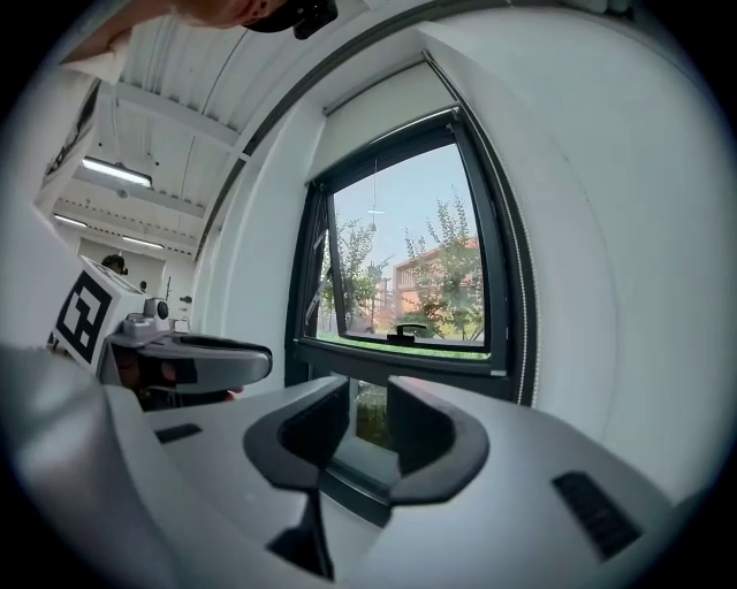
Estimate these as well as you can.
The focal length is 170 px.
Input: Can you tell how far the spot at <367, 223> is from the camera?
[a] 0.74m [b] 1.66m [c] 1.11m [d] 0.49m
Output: [a]
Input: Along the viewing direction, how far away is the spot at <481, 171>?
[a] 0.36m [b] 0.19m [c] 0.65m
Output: [a]
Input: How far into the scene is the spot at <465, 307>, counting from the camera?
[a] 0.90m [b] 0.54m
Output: [b]
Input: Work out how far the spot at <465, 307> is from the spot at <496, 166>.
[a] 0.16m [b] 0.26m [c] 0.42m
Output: [c]
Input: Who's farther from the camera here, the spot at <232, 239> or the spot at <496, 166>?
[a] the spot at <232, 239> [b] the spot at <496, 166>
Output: [a]
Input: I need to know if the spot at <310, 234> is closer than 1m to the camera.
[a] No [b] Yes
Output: [b]
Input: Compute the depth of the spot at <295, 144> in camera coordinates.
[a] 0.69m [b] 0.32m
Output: [a]
